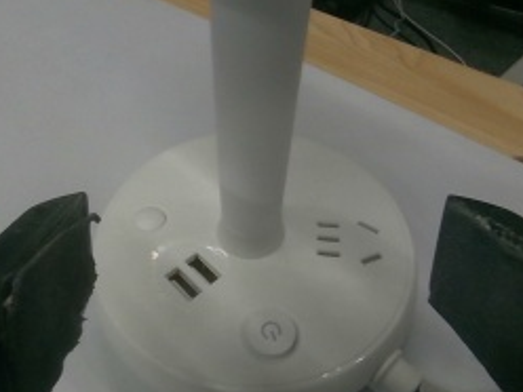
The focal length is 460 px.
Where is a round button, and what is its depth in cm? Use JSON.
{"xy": [268, 327], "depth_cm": 14.1}
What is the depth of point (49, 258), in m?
0.075
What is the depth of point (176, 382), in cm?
13.6
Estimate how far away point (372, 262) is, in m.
0.157
